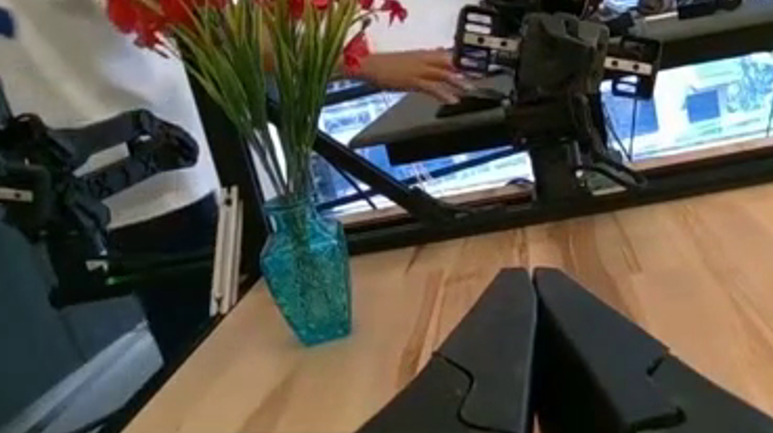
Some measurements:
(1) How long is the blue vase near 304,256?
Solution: 12.2 cm
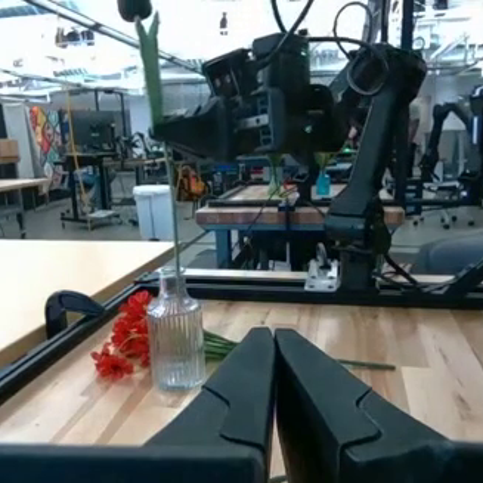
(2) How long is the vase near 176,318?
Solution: 12.6 cm
